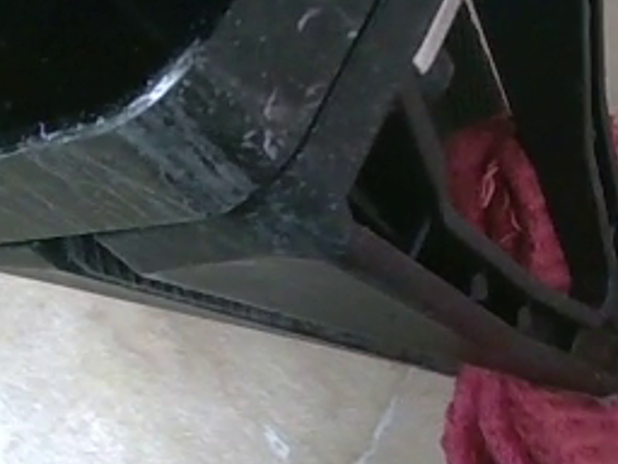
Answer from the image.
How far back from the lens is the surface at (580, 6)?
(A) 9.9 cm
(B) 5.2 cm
A
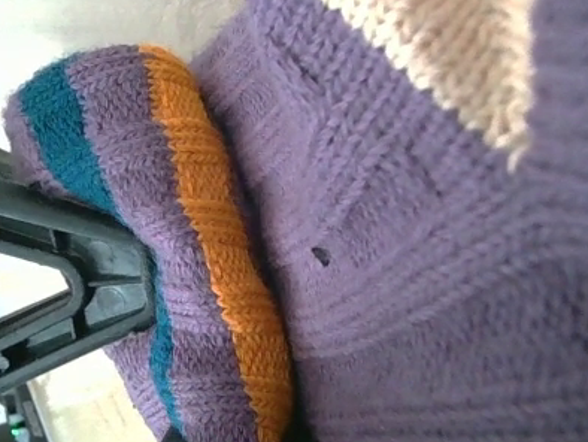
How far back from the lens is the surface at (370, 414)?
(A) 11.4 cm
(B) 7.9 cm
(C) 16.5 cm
B
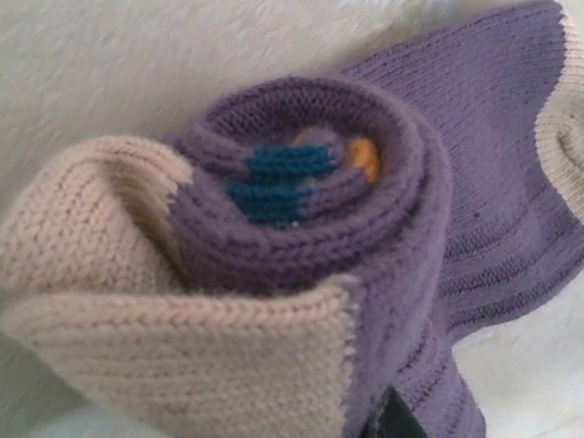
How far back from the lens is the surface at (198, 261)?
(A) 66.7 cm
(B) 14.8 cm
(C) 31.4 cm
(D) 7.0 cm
D
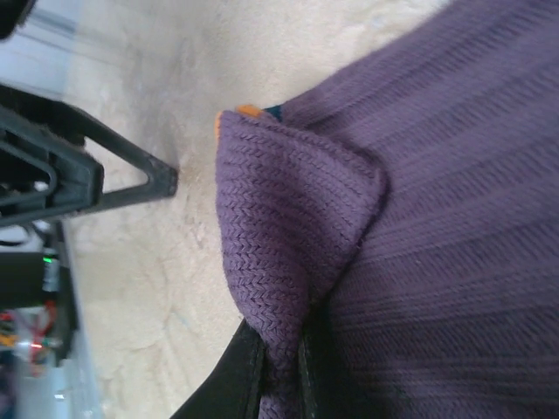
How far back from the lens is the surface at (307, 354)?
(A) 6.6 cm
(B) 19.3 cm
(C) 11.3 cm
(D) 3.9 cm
A
